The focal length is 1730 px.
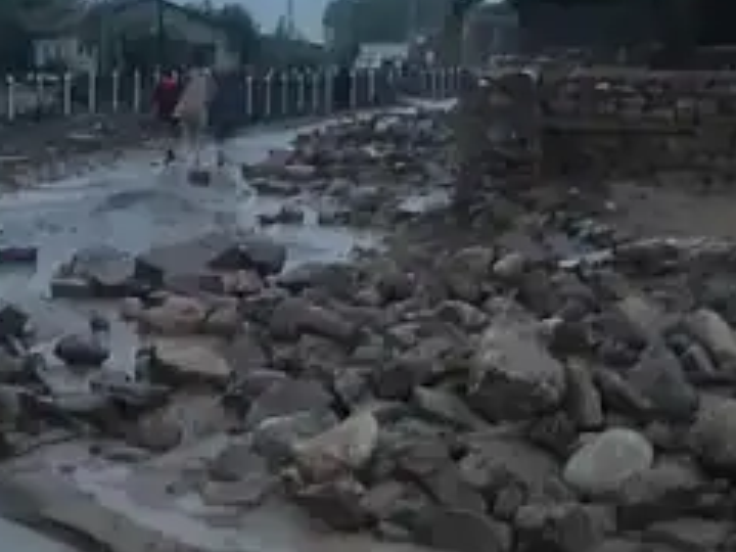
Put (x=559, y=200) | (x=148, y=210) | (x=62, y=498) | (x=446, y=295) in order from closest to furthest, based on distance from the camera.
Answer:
(x=62, y=498) < (x=446, y=295) < (x=559, y=200) < (x=148, y=210)

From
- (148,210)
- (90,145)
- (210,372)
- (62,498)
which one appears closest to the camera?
(62,498)

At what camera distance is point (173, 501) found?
698cm

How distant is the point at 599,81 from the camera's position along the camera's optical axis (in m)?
17.1

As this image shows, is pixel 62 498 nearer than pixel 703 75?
Yes

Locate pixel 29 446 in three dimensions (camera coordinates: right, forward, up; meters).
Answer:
(-1.55, 7.85, -0.79)

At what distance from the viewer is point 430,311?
395 inches

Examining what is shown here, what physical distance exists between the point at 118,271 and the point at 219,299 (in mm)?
1699

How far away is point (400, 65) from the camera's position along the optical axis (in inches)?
2900

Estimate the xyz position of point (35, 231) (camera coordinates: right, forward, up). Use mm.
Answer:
(-3559, 18308, 477)

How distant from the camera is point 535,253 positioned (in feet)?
42.1

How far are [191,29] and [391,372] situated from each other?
62.9 metres

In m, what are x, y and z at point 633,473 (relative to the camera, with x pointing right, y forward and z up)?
(0.96, 6.55, -0.73)

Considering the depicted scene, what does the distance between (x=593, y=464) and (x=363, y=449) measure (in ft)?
2.87

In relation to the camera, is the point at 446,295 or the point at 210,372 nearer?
the point at 210,372

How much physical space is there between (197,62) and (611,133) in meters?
47.0

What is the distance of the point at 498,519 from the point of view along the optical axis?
6.41 metres

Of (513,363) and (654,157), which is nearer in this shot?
(513,363)

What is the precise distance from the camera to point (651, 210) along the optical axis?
1515 centimetres

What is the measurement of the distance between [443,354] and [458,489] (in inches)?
55.5

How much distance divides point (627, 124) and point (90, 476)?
10350 mm

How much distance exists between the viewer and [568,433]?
6.94 metres

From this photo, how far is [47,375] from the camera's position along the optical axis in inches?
365
